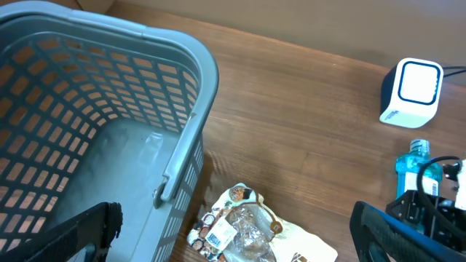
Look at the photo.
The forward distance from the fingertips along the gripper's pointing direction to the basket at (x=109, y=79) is 0.30 m.
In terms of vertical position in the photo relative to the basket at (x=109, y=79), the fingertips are further down.
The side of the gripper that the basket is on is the left.
